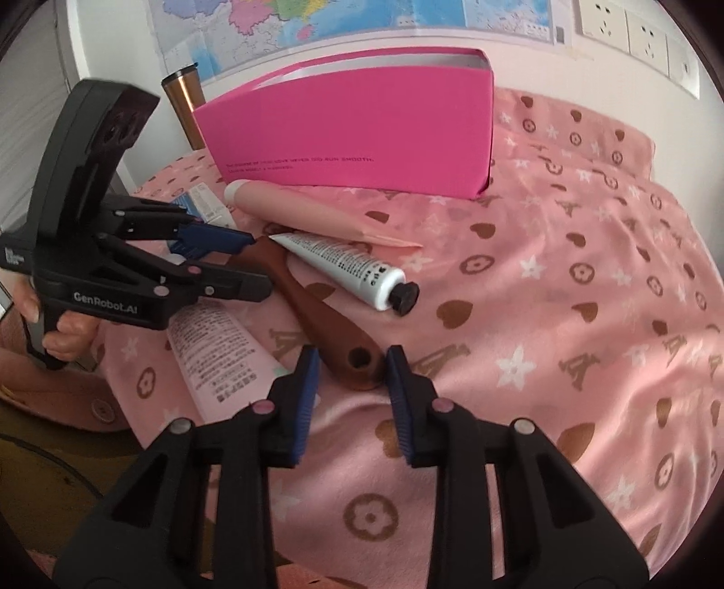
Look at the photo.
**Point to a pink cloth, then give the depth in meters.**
(566,294), 0.125 metres

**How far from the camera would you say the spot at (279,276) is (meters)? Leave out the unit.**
0.162

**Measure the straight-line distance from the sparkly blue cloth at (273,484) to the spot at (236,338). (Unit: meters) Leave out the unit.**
Sparkly blue cloth not found

